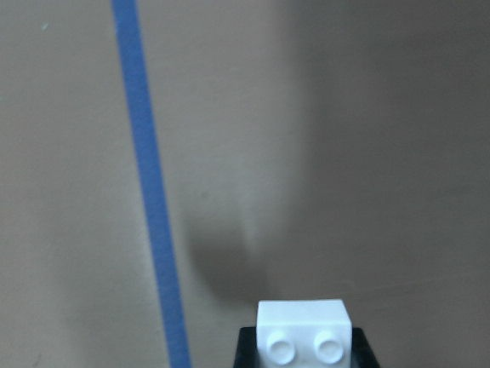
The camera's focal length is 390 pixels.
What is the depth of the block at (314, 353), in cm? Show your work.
Real size: about 3.0 cm
Edge pixels: (259, 354), (350, 353)
Size in pixels = sqrt((350 - 259)^2 + (354 - 353)^2) = 91 px
Distance = focal length * real size / size in pixels = 390 * 3.0 / 91 = 12.9 cm
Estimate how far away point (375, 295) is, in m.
0.18
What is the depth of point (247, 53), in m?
0.17
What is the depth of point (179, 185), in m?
0.18
